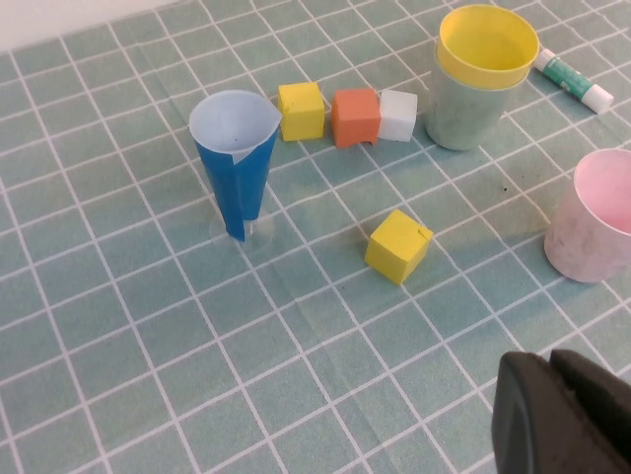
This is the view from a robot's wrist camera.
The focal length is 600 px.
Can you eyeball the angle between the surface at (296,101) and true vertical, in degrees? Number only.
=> 88
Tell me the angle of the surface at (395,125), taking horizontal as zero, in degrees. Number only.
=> 88
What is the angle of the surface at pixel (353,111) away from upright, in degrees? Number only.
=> 87
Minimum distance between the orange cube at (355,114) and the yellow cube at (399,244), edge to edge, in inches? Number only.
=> 3.8
